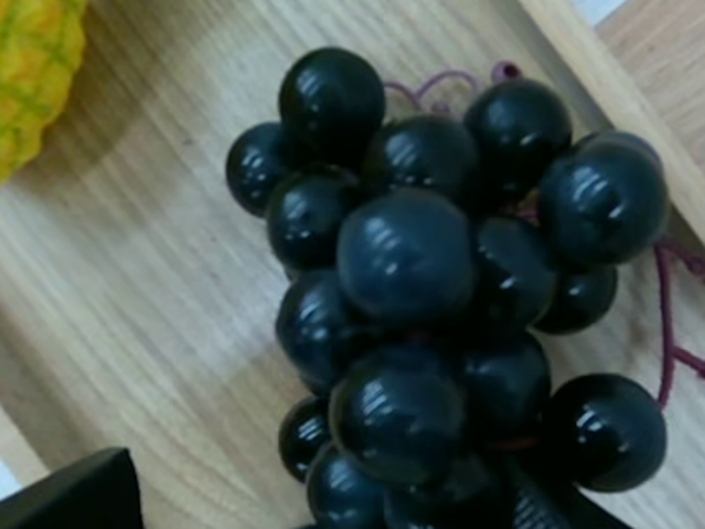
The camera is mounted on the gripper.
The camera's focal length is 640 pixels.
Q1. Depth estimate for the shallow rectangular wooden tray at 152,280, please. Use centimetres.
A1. about 15.8 cm

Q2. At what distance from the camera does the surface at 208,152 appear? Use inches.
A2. about 6.1 in

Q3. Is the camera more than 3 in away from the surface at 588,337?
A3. yep

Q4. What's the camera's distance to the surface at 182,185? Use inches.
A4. about 6.2 in

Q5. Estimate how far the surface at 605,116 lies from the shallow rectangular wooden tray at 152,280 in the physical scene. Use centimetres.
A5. about 10.9 cm

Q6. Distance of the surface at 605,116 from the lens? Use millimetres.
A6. about 125 mm

